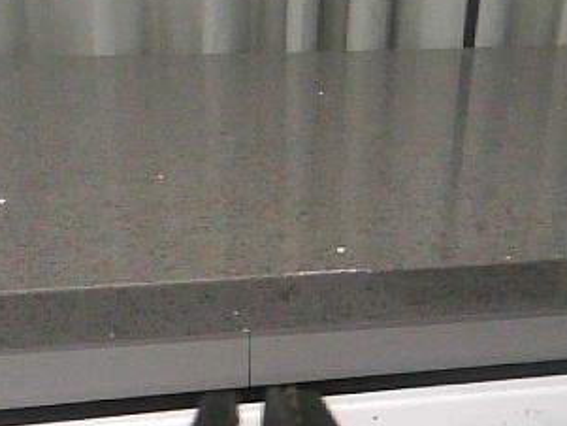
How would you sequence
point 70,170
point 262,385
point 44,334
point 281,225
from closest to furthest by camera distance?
point 44,334 → point 262,385 → point 281,225 → point 70,170

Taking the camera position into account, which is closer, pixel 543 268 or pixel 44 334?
pixel 44 334

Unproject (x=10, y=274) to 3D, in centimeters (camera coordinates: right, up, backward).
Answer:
(-17.0, -3.8, -57.3)

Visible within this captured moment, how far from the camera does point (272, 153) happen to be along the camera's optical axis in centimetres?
81.4

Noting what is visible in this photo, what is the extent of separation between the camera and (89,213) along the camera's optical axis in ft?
2.21

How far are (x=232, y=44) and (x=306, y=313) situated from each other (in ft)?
2.17

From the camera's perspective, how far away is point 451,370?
64.8 centimetres

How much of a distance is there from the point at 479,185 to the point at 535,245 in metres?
0.12

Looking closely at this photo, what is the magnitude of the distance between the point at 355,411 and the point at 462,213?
0.572ft

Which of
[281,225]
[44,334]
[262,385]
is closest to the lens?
[44,334]

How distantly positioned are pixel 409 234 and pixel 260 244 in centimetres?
10.6

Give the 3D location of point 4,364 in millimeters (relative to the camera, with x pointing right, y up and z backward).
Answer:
(-174, -94, -570)

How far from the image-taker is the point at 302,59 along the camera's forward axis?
1.17 m

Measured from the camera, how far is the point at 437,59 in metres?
1.19

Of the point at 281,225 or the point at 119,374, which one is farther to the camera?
the point at 281,225

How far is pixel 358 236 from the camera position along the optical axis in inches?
25.32

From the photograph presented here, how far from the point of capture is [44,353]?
0.57 m

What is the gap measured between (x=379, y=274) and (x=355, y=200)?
0.408ft

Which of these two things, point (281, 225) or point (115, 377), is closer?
point (115, 377)

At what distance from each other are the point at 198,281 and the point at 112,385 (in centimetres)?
9.2

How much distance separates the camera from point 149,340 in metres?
0.58

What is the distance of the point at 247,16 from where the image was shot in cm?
119.8

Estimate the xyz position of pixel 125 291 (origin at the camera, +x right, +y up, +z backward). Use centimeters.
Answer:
(-9.7, -4.8, -56.4)
